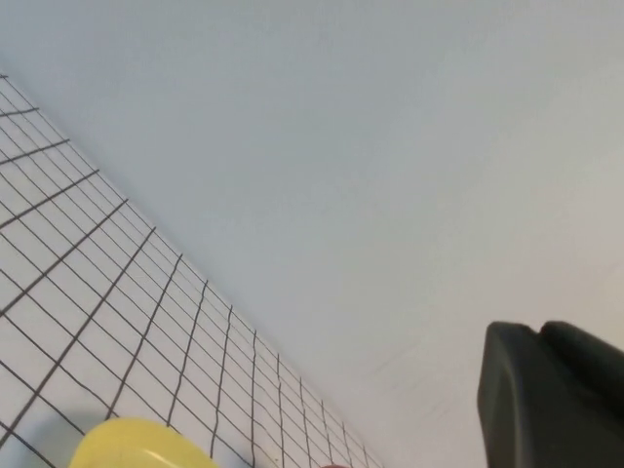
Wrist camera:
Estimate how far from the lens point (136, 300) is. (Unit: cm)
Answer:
55.8 centimetres.
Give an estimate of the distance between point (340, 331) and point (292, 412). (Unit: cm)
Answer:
14.8 centimetres.
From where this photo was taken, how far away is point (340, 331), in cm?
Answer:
79.9 centimetres.
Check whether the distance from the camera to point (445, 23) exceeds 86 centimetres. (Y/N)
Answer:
N.
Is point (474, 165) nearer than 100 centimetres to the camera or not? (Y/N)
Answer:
Y.
